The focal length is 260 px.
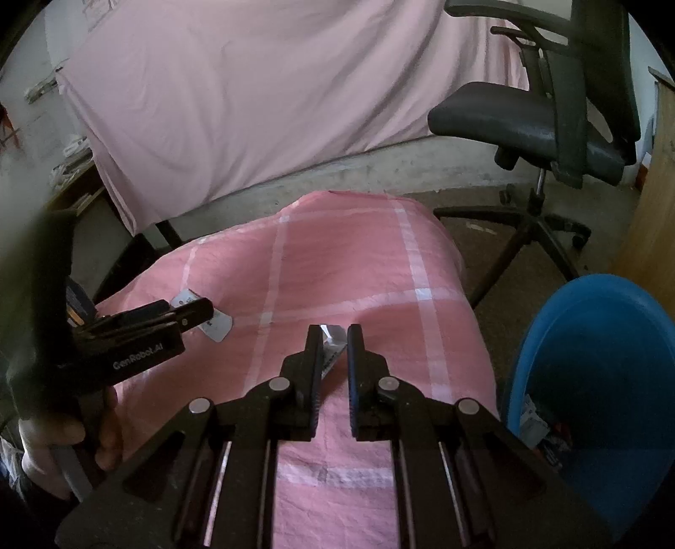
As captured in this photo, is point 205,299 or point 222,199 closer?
point 205,299

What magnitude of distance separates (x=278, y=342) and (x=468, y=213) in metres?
0.833

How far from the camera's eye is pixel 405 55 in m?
0.602

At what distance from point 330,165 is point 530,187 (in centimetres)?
93.4

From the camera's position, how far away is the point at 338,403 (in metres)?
0.113

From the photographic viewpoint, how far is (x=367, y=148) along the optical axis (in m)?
0.886

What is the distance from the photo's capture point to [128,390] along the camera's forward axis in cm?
14.5

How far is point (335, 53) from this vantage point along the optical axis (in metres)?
0.632

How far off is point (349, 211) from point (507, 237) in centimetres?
80.9

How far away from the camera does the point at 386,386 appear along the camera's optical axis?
7.5 cm

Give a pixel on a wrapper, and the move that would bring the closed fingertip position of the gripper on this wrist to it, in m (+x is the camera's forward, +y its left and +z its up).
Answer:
(331, 342), offset (-0.014, 0.001, 0.003)

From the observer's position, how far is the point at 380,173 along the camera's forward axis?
1004 mm

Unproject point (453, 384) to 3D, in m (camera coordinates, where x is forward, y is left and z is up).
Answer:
(0.104, -0.057, -0.054)

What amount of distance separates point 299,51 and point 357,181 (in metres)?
0.584

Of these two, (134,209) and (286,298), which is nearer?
(286,298)

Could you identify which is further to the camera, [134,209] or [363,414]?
[134,209]

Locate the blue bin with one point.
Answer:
[599,380]

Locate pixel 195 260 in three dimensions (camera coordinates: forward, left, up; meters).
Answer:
(0.236, 0.138, 0.008)

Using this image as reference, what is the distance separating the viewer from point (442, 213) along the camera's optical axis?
832 mm
